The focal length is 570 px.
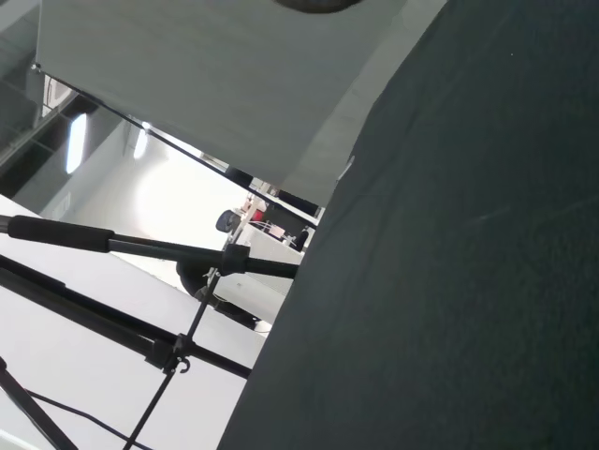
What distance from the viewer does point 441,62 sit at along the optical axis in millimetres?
545

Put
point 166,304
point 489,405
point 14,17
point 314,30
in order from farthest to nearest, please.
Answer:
point 14,17, point 166,304, point 314,30, point 489,405

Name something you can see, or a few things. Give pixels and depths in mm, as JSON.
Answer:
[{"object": "cloth", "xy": [449, 282], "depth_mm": 251}, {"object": "black tripod", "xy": [153, 248], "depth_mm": 757}]

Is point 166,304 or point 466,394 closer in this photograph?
point 466,394

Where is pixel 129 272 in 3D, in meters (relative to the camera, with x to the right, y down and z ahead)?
(-0.768, 0.206, 2.558)

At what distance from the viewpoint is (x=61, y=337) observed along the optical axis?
2.105m

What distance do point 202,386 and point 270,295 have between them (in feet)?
2.208

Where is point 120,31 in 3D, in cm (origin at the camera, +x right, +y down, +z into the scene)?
(-59.6, -63.9, 189.2)

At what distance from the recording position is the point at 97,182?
7.544 metres

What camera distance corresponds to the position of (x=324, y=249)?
0.593 meters

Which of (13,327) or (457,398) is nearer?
(457,398)

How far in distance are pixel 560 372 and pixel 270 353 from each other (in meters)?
0.433

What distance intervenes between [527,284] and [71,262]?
2.501m

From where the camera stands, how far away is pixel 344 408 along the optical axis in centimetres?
28.9

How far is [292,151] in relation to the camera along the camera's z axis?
230.8 cm

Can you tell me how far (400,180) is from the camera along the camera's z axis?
442 millimetres

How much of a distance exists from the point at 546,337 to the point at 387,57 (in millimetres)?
1672

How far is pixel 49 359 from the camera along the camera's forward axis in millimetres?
2038
